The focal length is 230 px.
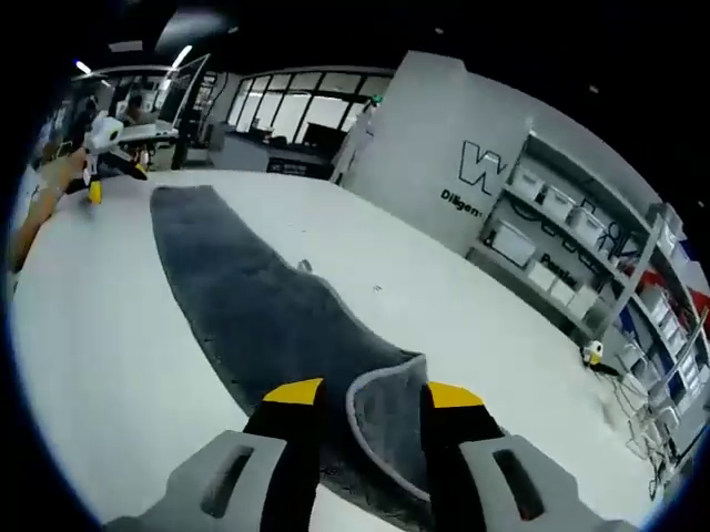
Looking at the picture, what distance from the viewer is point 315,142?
3249 millimetres

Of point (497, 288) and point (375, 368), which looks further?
point (497, 288)

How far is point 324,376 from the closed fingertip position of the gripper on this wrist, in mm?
93

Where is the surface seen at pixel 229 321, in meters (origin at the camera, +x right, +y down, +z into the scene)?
(-0.137, 0.045, 0.201)

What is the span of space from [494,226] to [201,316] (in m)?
2.308

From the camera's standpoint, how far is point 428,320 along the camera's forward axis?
1.228 feet

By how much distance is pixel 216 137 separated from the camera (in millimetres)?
3924

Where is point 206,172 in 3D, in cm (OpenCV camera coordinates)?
(-52.9, -34.3, 58.3)

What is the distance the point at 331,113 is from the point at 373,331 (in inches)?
168.13

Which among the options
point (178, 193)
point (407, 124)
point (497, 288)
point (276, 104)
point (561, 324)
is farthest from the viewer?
point (276, 104)

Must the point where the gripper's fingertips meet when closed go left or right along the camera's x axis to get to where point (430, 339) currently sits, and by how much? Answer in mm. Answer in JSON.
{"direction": "right", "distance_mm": 83}

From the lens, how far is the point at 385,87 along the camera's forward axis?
2.766m

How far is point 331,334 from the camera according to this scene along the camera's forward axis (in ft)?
0.810

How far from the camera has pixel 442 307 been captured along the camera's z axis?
43.6 cm

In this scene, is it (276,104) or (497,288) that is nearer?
(497,288)

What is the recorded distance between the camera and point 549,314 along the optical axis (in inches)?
75.65

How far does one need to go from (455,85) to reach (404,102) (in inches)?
25.80

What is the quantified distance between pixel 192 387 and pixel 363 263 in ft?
1.214

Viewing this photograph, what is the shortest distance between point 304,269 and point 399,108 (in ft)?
9.060

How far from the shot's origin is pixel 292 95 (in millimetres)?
3668

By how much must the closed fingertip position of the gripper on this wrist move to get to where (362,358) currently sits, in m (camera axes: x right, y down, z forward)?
(-0.017, 0.030, 0.107)

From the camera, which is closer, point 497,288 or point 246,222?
point 246,222

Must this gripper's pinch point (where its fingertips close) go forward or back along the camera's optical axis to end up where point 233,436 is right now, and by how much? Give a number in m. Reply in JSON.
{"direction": "back", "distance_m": 0.071}

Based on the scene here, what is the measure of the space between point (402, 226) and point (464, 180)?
185.7 centimetres

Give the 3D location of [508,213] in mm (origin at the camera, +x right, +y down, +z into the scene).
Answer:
(1458, -654, 2062)

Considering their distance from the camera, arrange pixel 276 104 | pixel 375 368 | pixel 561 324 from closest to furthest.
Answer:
1. pixel 375 368
2. pixel 561 324
3. pixel 276 104

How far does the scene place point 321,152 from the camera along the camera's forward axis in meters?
2.702
